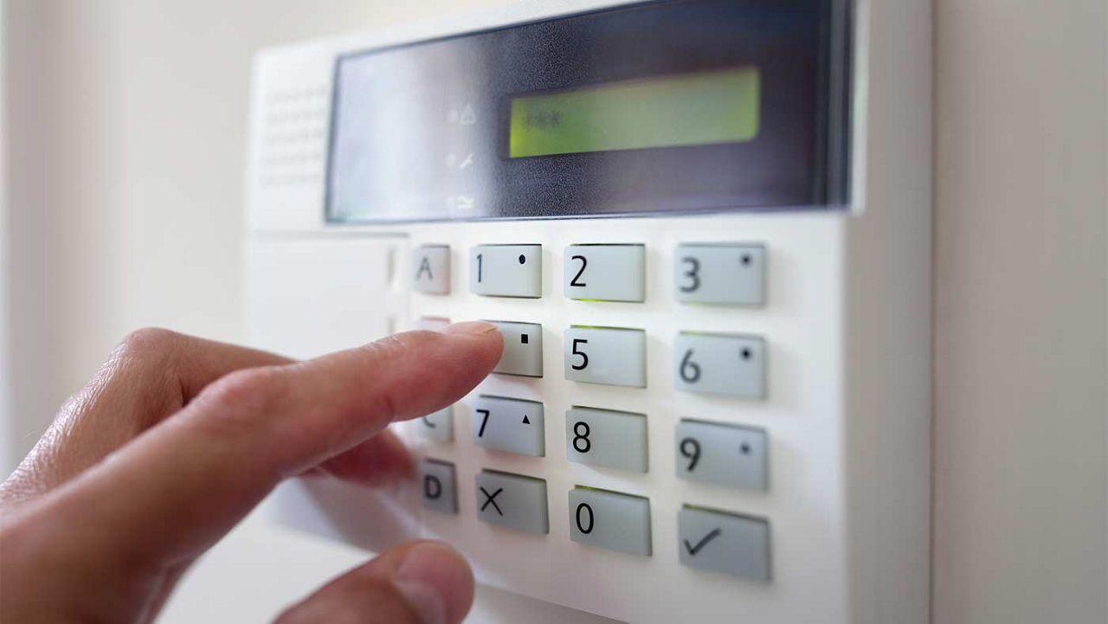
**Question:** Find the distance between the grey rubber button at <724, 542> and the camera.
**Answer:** ~15.4 cm

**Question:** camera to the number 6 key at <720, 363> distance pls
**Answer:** ~15.2 cm

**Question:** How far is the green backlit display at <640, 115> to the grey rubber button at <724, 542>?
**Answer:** ~6.8 cm

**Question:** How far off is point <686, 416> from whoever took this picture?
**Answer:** ~15.7 cm

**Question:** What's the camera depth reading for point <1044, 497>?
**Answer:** ~15.9 cm

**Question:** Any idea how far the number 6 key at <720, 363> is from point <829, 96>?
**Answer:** ~4.2 cm

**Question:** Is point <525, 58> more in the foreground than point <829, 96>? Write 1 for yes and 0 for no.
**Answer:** 0

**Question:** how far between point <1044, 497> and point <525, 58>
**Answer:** ~11.1 cm

